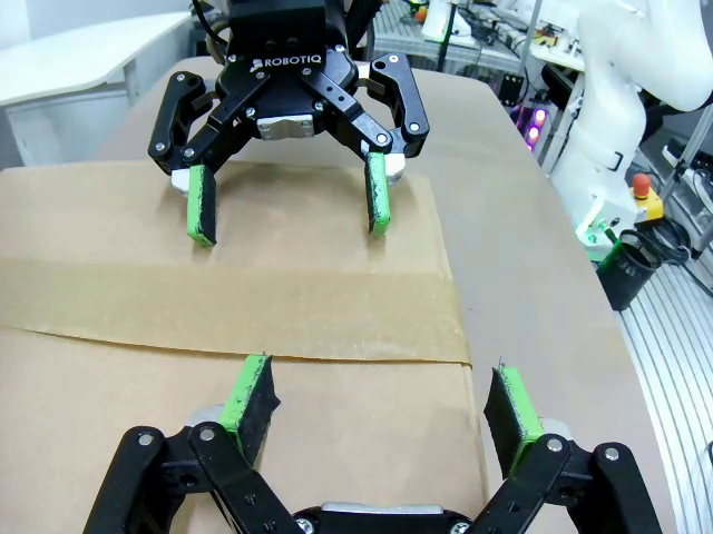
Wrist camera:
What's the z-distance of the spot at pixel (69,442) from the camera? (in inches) 4.8 inches
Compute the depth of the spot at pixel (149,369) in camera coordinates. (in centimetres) 15.3 centimetres
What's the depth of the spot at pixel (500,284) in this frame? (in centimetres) 34.9 centimetres
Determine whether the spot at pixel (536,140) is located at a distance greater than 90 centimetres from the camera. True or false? true
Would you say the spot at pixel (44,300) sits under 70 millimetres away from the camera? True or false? false
